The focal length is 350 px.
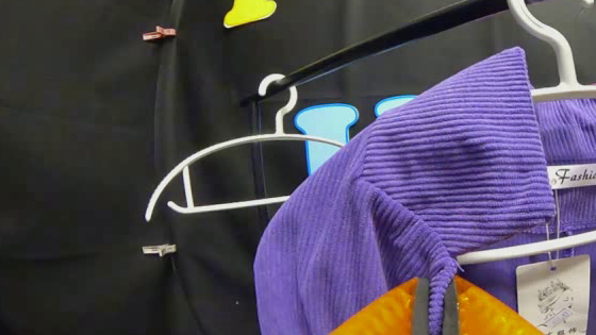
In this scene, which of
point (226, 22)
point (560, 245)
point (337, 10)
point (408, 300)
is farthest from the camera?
point (226, 22)

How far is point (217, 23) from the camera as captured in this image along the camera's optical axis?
36.97 inches

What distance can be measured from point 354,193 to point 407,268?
46 millimetres

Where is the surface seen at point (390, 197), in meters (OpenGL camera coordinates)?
(0.041, -0.016, -0.148)

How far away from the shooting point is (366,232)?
0.499ft

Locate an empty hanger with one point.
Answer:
(222,174)

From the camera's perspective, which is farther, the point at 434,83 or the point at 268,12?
the point at 268,12

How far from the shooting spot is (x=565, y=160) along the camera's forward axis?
160 millimetres

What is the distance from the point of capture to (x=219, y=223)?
979mm

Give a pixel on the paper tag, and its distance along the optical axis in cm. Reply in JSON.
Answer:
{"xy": [552, 297], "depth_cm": 16.0}

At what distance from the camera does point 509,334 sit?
0.084m

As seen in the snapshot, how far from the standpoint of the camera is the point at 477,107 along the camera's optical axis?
0.134 m

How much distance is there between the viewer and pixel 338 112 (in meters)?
0.764

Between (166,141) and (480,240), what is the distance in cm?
102.6

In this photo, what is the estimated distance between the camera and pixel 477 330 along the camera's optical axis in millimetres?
92

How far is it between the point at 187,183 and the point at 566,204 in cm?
40.0

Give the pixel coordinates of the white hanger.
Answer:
(569, 73)

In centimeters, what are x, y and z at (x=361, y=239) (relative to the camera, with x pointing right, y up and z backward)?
(2.7, -3.8, -15.4)

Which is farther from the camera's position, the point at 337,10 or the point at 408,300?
the point at 337,10

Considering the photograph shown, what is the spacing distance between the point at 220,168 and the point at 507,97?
2.893 feet

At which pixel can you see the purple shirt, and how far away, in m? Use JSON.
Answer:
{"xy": [435, 180], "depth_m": 0.141}
